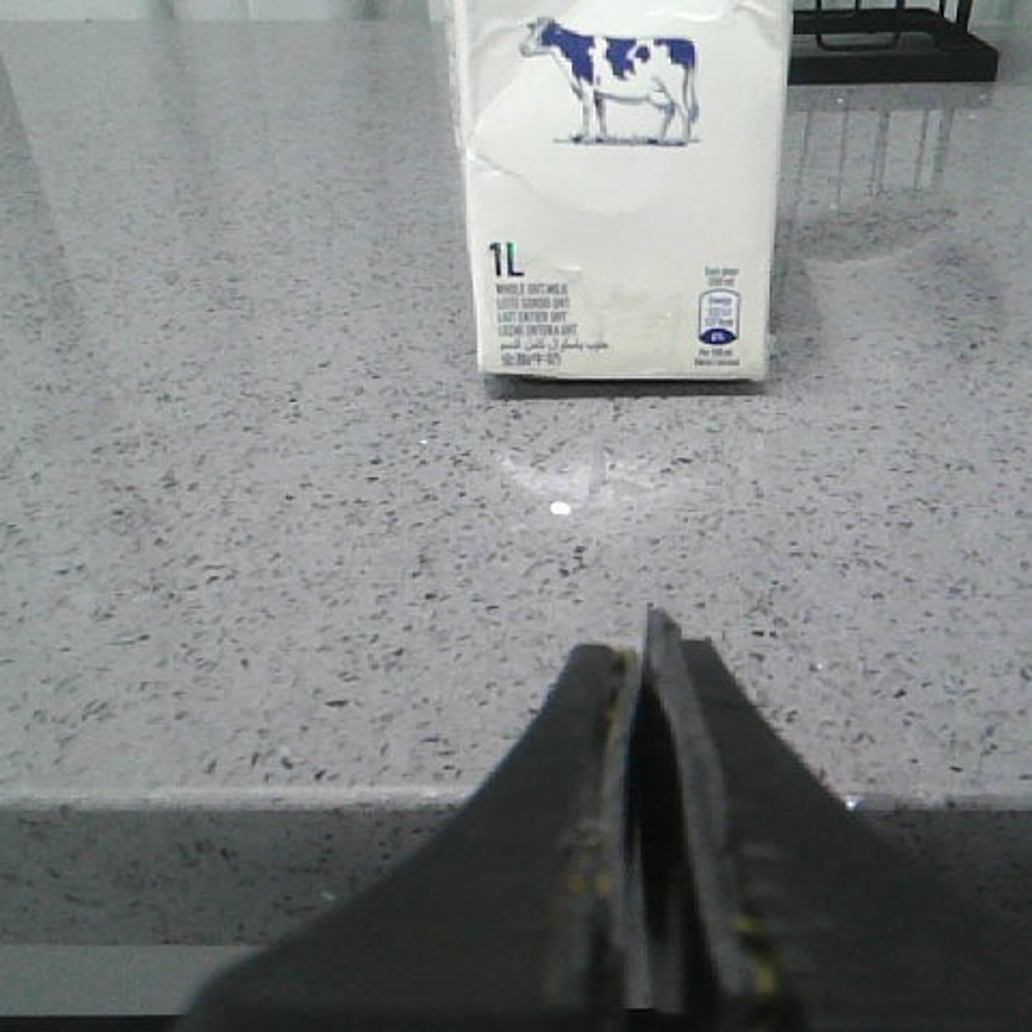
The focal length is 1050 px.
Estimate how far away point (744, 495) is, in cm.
23.8
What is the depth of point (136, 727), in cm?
18.0
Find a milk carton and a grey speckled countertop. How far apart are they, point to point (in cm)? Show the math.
Milk carton: pixel (622, 196), depth ≈ 24.7 cm
Grey speckled countertop: pixel (226, 536), depth ≈ 22.5 cm
Difference in the image plane ≈ 11.5 cm
Depth difference = 24.7 - 22.5 = 2.2 cm
Straight-line distance = √(difference in the image plane² + depth difference²) = √(11.5² + 2.2²) = 11.7 cm
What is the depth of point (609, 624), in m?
0.201
